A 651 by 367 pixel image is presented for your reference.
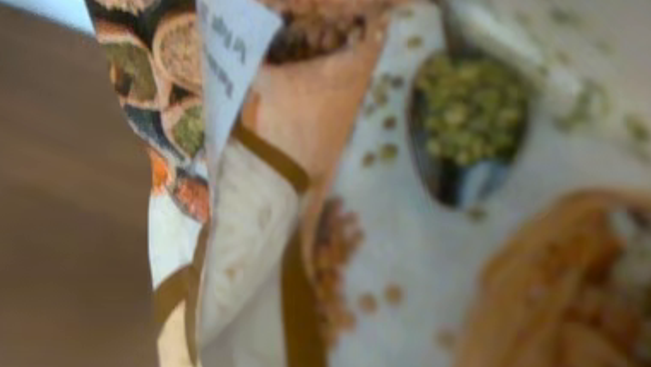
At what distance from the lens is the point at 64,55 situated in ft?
1.521

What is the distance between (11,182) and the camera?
1.305 feet

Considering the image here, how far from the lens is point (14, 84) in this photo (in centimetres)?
44.1

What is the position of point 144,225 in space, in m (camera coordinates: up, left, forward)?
(-0.031, 0.133, 0.402)

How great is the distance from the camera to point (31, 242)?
0.379 meters

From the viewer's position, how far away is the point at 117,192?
16.14 inches

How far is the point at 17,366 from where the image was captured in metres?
0.338

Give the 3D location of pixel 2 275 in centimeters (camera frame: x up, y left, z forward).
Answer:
(-6.3, 22.0, 36.4)

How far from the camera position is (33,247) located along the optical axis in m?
0.377

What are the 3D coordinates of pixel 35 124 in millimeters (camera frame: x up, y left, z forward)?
(47, 230, 426)

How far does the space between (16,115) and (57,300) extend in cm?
16.1

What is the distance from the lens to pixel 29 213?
1.277 feet

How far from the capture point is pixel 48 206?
394 millimetres
